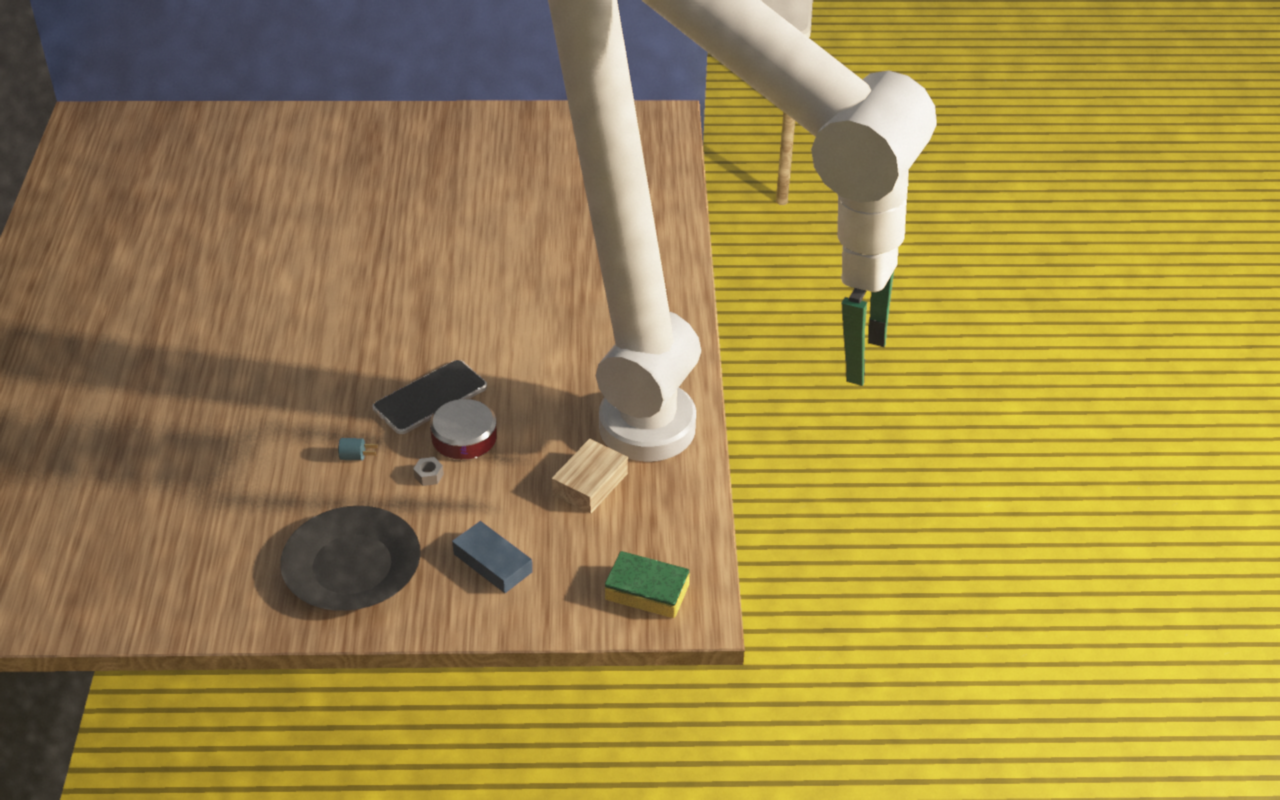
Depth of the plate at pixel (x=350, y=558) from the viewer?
About 6.6 ft

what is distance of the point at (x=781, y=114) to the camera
About 13.7 ft

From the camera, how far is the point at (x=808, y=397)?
About 11.3 ft

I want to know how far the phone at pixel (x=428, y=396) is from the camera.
About 7.3 ft

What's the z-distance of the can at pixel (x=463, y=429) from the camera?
About 7.0 ft

